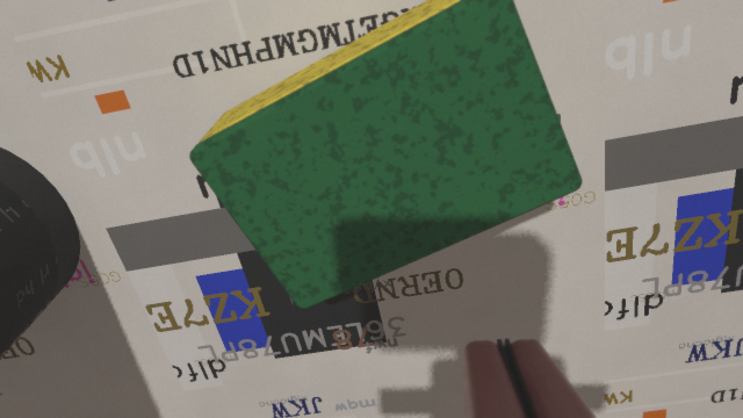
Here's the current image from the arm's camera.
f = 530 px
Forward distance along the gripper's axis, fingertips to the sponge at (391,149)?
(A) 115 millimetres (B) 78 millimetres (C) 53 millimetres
(C) 53 millimetres

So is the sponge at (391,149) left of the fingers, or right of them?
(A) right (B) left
(B) left

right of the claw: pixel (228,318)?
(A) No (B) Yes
(A) No

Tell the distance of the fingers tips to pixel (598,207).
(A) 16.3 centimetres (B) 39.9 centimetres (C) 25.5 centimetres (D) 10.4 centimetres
(D) 10.4 centimetres

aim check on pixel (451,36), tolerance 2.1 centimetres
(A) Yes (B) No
(B) No

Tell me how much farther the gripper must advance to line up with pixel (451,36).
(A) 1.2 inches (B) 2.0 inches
(B) 2.0 inches

